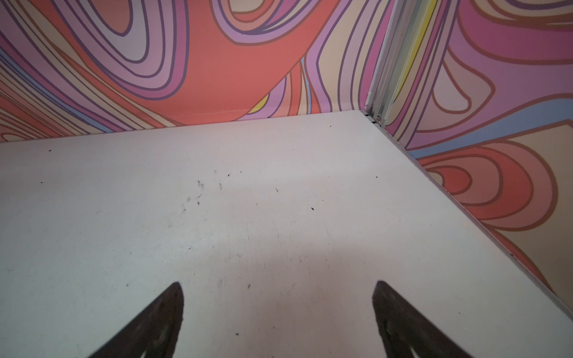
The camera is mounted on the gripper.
[request] For this image, is the camera closer to the surface at [75, 322] or not, when compared with the surface at [321, 132]?
[reply] Yes.
